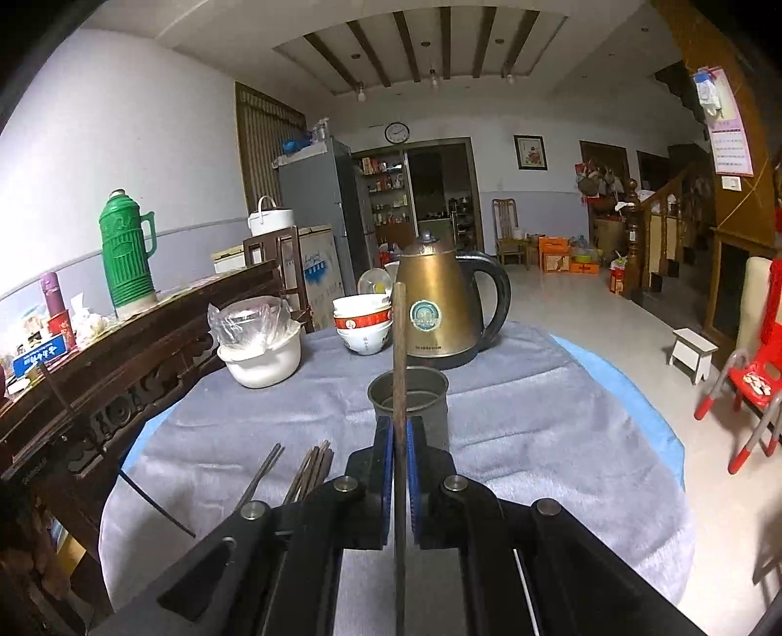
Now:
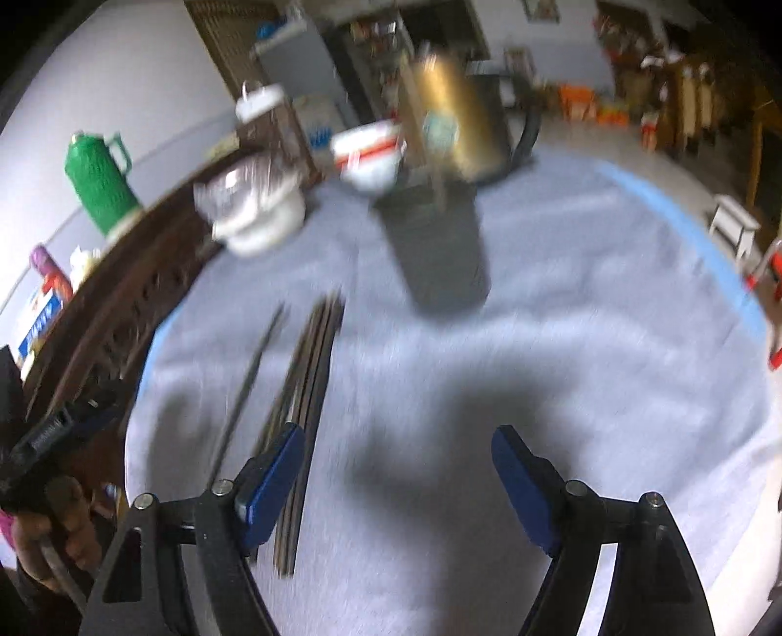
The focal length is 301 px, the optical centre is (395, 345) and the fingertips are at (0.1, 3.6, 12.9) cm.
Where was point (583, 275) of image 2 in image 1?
[525, 445]
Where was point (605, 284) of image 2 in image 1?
[542, 451]
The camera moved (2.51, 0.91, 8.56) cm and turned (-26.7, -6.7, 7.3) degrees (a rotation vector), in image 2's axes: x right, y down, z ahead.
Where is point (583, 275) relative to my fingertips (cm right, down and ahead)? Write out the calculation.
Match in image 1: (525, 445)
Lens distortion: too large to triangulate
Estimated depth ≈ 23.3 cm
Right of the camera ≈ 17.3 cm
Down from the camera ≈ -6.4 cm
From the fingertips = (right, down, depth) - fingertips = (17.3, -6.4, 23.3) - (0.1, 3.6, 12.9) = (17.2, -10.0, 10.4) cm
If I closed now, would that point be between the fingertips? no
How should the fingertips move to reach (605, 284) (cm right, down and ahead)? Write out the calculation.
Match in image 1: (542, 451)
Lens distortion: too large to triangulate
Estimated depth ≈ 21.8 cm
Right of the camera ≈ 18.8 cm
Down from the camera ≈ -5.4 cm
From the fingertips = (right, down, depth) - fingertips = (18.8, -5.4, 21.8) - (0.1, 3.6, 12.9) = (18.7, -9.0, 8.9) cm
If I closed now, would that point be between the fingertips? no
